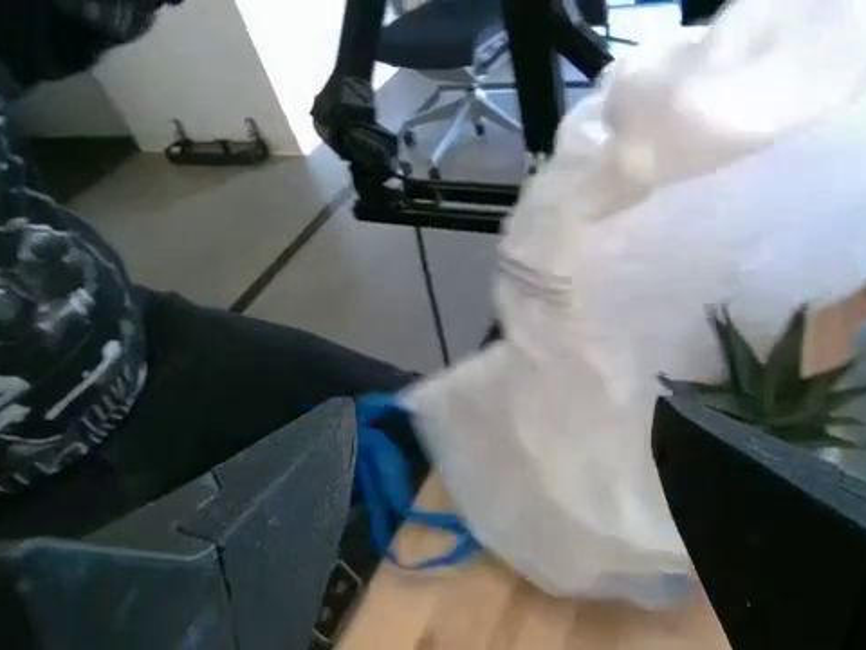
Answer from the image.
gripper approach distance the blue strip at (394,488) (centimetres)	29
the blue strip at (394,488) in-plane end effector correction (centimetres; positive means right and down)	[-6, +22]
